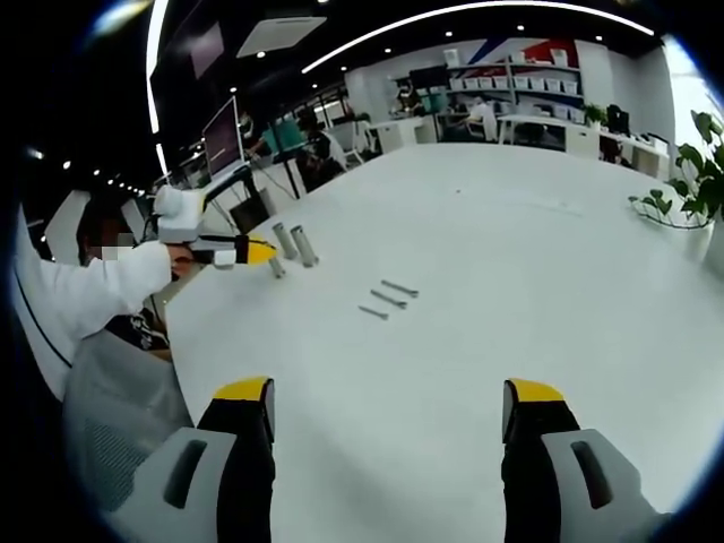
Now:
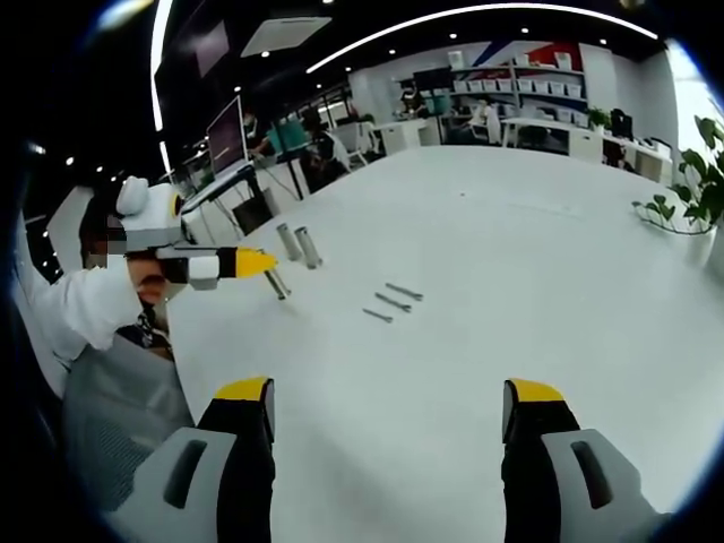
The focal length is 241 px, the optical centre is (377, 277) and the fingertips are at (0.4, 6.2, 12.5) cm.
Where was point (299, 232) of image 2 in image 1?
[294, 231]
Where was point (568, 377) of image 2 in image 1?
[566, 375]
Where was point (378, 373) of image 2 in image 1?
[373, 371]
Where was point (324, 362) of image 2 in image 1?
[319, 359]
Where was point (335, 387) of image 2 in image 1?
[331, 384]
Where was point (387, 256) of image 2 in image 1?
[382, 253]
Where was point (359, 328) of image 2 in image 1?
[355, 326]
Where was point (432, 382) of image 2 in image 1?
[428, 380]
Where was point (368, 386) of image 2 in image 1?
[363, 383]
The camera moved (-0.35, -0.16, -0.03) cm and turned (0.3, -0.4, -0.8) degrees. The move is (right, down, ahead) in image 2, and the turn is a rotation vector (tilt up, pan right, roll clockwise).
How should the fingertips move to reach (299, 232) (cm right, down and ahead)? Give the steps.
In image 1: (294, 231)
Lens distortion: small
Corrected for the turn = (294, 231) rotated by (-0.3, 0.4, 0.8) degrees = (297, 231)
Shift in x = 297 - 299 = -2 px, too small to triangulate
Depth by eye ≈ 33.1 cm
Right of the camera ≈ -11.3 cm
Down from the camera ≈ -6.5 cm
Offset = (right, down, depth) - fingertips = (-11.3, -6.5, 33.1) - (0.4, 6.2, 12.5) = (-11.7, -12.7, 20.6) cm
Would the fingertips close on that exact spot? no
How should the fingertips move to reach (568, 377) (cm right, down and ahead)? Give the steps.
In image 1: (566, 375)
Lens distortion: too large to triangulate
Depth by eye ≈ 14.1 cm
Right of the camera ≈ 16.0 cm
Down from the camera ≈ 8.4 cm
Offset = (right, down, depth) - fingertips = (16.0, 8.4, 14.1) - (0.4, 6.2, 12.5) = (15.6, 2.2, 1.6) cm
Would the fingertips close on that exact spot? no
